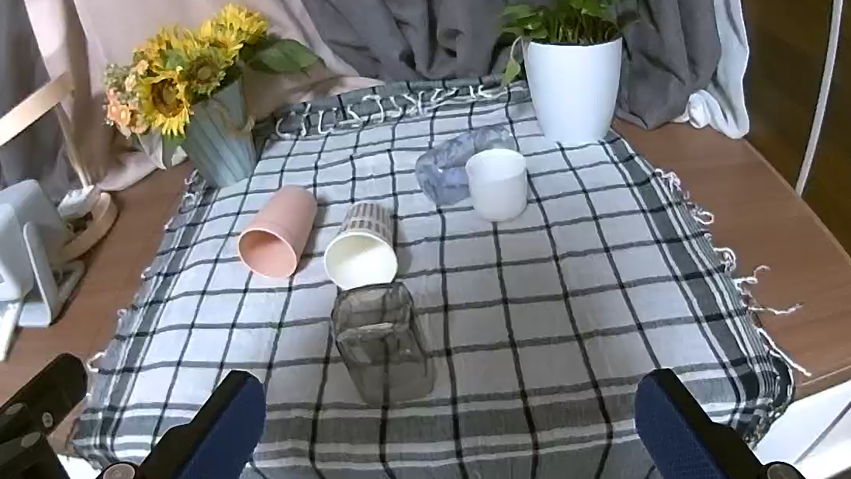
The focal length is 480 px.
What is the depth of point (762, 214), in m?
0.502
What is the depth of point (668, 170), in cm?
59.5
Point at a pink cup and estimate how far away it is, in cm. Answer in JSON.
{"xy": [271, 244], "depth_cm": 53.0}
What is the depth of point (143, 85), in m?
0.530
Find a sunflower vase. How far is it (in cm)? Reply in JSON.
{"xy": [219, 150], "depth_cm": 68.3}
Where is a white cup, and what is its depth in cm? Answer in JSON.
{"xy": [496, 171], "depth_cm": 53.7}
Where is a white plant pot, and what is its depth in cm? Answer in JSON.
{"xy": [573, 83], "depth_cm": 59.3}
